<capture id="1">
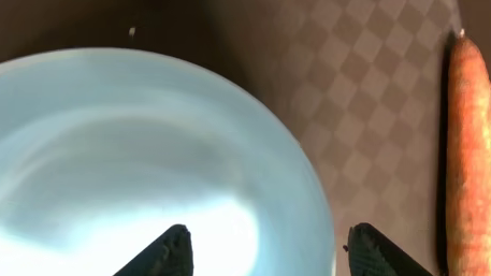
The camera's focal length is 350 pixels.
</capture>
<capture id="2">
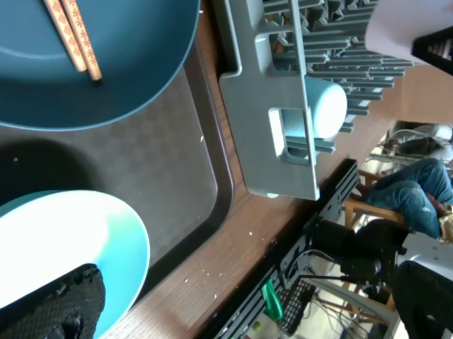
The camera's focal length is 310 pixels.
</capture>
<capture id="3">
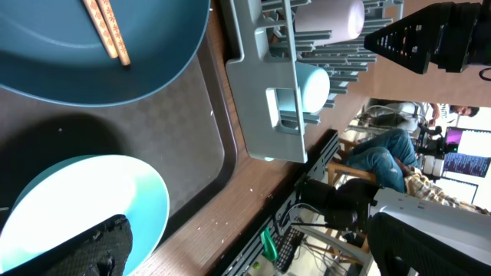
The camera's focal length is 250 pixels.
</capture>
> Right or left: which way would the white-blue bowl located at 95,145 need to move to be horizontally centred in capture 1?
right
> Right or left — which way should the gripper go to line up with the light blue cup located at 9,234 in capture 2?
left
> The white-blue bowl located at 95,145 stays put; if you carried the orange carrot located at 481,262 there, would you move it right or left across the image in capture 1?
left
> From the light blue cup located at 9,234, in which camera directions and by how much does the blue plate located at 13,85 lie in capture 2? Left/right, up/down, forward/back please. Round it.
2 cm to the right; 10 cm up; 2 cm back
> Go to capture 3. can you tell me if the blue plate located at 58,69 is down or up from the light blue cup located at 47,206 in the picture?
up
